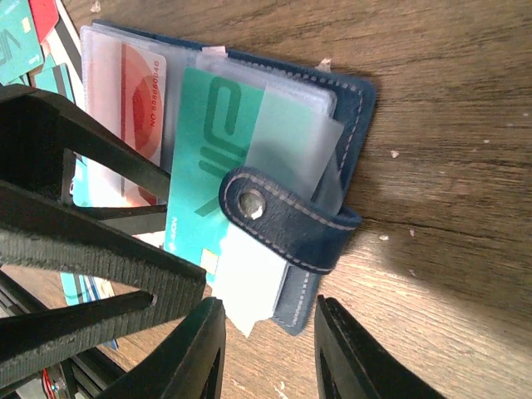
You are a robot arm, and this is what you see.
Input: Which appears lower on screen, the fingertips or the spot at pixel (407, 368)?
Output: The spot at pixel (407, 368).
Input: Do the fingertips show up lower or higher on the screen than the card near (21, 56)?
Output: Lower.
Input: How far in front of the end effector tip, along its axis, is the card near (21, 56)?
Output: 7.4 in forward.
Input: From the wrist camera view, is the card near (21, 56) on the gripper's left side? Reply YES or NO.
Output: YES
